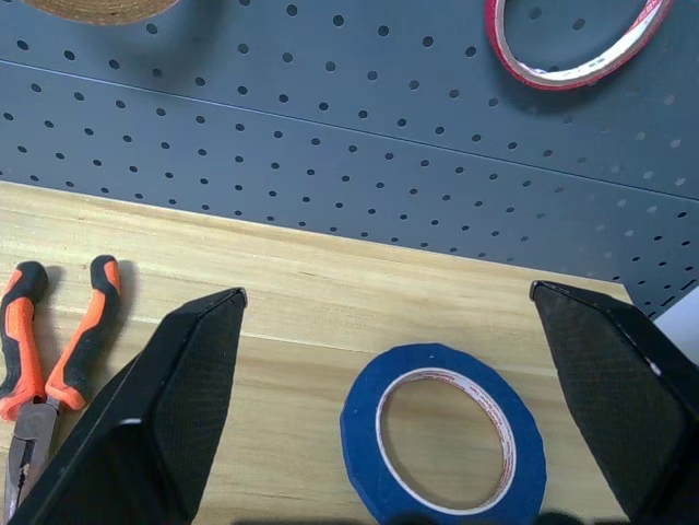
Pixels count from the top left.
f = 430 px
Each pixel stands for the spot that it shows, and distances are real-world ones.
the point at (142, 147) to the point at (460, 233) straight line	23.1 centimetres.
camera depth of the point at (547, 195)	29.6 centimetres.
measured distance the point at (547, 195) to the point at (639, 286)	15.1 centimetres.
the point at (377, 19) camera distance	21.6 centimetres.
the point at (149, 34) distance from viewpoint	22.5 centimetres.
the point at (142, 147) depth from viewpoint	27.6 centimetres.
